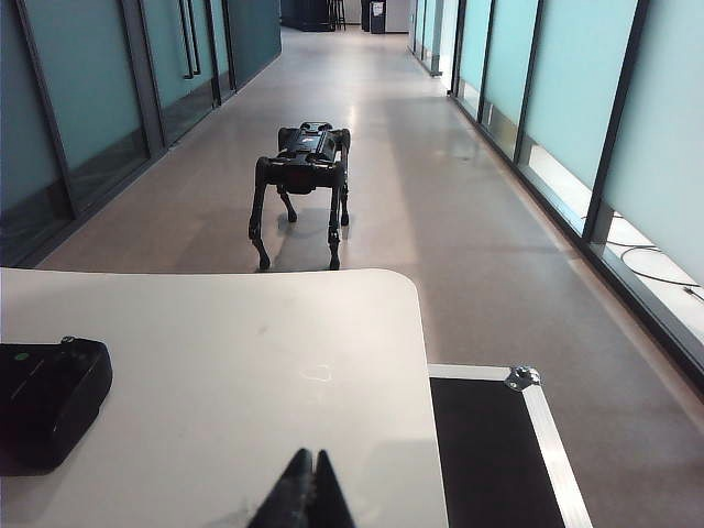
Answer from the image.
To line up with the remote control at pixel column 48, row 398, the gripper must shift left.
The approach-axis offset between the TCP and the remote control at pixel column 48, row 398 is 0.193 meters.
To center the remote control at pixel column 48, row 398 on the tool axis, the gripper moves 0.220 meters to the left and 0.194 meters down.
